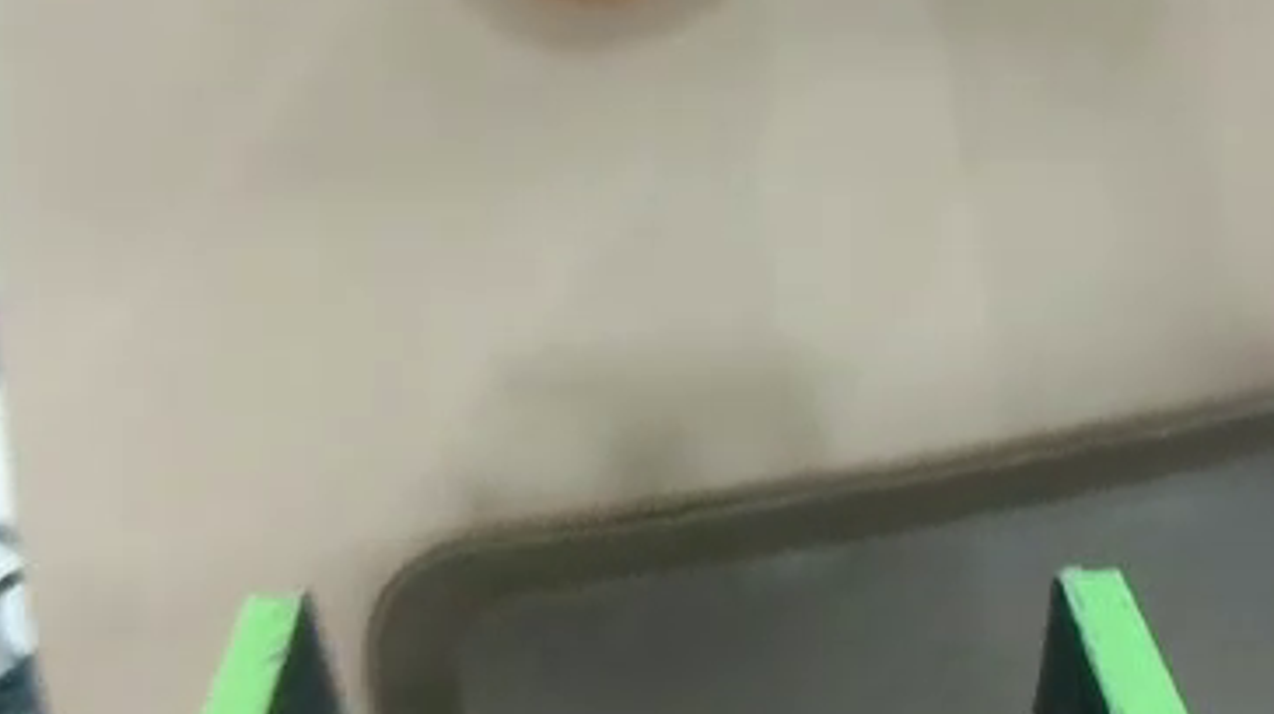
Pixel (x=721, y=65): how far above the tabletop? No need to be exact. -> It's 0 centimeters up.
